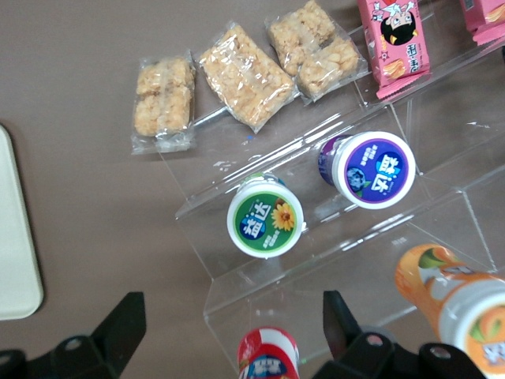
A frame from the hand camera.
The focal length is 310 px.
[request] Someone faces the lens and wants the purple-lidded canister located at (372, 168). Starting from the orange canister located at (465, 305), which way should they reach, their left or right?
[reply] right
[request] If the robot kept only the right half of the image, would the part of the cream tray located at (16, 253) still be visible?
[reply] no
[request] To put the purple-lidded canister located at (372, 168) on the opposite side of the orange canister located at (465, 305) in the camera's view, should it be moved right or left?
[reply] right
